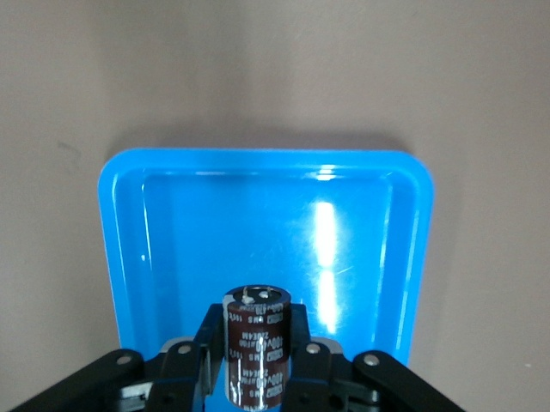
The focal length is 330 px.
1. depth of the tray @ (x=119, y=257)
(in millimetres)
274
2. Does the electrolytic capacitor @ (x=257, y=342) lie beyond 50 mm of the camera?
Yes.
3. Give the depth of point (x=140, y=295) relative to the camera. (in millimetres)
300
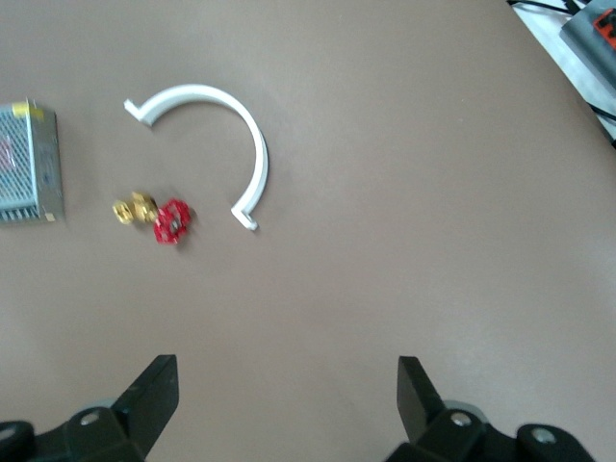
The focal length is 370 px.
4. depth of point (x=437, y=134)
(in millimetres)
408
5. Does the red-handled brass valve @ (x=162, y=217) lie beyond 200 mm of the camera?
Yes.
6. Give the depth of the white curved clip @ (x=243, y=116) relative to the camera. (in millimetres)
412
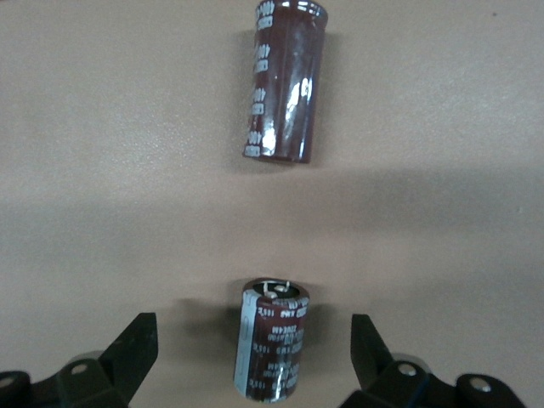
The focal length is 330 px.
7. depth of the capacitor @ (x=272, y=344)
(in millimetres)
137
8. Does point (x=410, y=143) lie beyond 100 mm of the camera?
Yes.
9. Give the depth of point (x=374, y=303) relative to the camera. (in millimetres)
163
